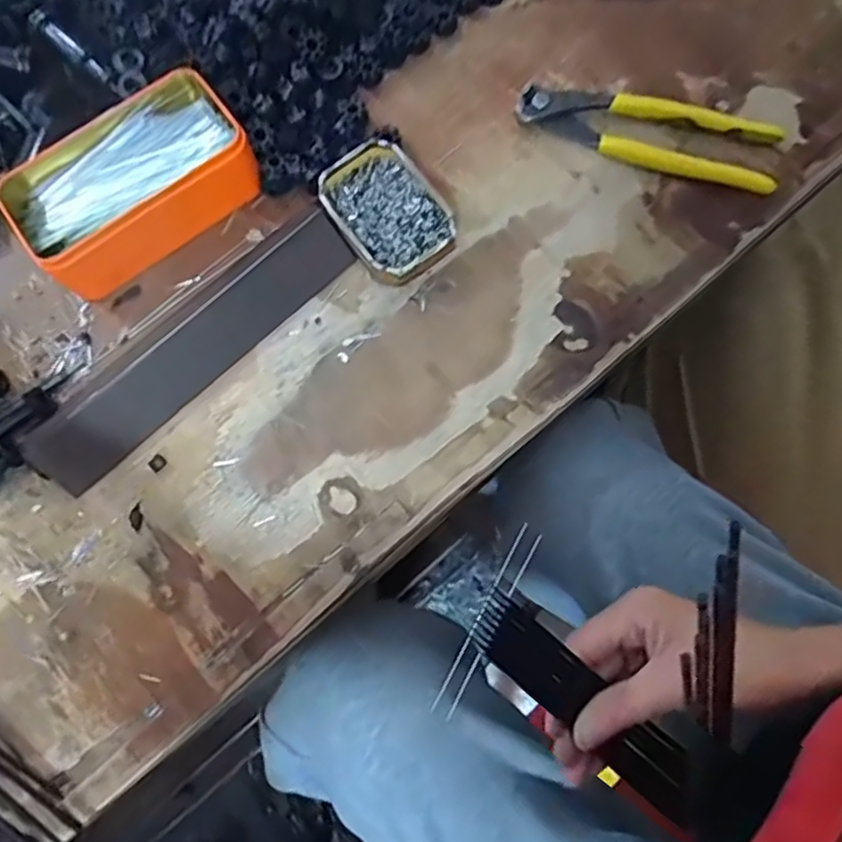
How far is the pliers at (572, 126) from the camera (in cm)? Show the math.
Edge pixels: (520, 121), (775, 178)
True size parallel to the image plane ≈ 16.8 cm
Size in pixels = √((775 - 520)² + (178 - 121)²) = 261 px
Focal length ≈ 650 px
Distance = focal length · true size / size in pixels = 650 · 16.8 / 261 = 41.8 cm
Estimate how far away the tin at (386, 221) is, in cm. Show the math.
Edge pixels: (344, 155), (431, 267)
True size parallel to the image plane ≈ 8.9 cm
Size in pixels = √((431 - 344)² + (267 - 155)²) = 142 px
Distance = focal length · true size / size in pixels = 650 · 8.9 / 142 = 40.7 cm
